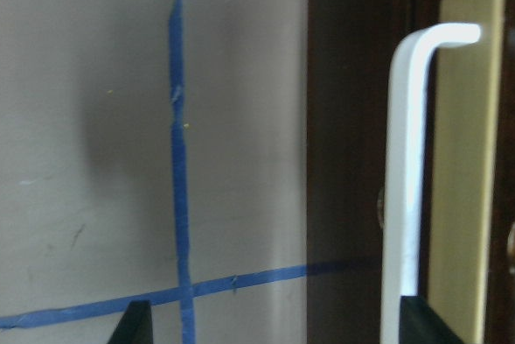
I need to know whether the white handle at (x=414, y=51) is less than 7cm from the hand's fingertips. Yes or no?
No
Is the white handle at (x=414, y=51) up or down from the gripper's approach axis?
Up
